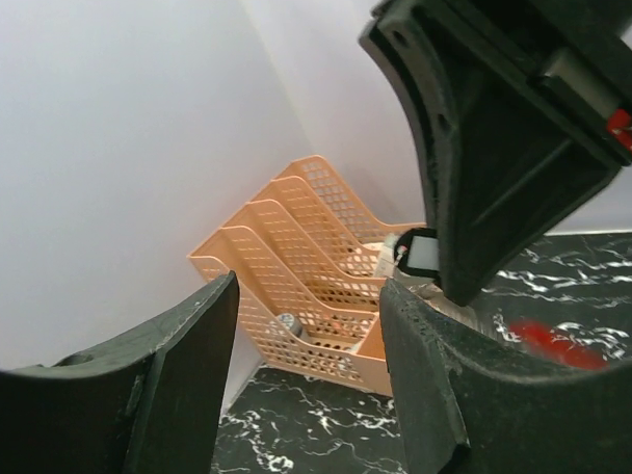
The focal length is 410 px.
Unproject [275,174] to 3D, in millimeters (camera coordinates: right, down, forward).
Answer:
(-88, -139, 903)

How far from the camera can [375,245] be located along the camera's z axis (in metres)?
0.876

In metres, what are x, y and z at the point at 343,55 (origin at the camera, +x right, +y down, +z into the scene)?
(0.054, -0.353, 0.792)

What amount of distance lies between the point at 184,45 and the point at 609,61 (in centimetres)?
76.9

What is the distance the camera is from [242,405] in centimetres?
73.2

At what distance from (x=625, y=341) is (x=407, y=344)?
561 millimetres

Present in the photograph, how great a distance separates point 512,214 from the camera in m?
0.162

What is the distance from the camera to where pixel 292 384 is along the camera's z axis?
2.371 feet

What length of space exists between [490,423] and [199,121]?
0.792m

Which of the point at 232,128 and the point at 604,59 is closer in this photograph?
the point at 604,59

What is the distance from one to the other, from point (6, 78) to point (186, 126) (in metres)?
0.273

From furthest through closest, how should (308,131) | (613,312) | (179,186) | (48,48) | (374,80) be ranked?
1. (308,131)
2. (374,80)
3. (179,186)
4. (48,48)
5. (613,312)

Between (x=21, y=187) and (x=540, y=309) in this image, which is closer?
(x=21, y=187)

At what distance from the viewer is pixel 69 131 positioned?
2.003 feet

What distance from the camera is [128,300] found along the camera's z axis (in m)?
0.666

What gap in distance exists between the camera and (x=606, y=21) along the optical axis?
0.130 m

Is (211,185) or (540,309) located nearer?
(540,309)

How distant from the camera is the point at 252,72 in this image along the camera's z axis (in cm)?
85.9

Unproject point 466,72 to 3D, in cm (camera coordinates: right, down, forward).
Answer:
(5.0, -5.4, 13.4)

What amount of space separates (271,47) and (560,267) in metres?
0.701

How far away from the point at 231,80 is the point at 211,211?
0.272 meters

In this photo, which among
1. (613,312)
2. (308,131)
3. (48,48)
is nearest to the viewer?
(613,312)

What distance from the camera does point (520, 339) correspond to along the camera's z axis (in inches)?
23.07
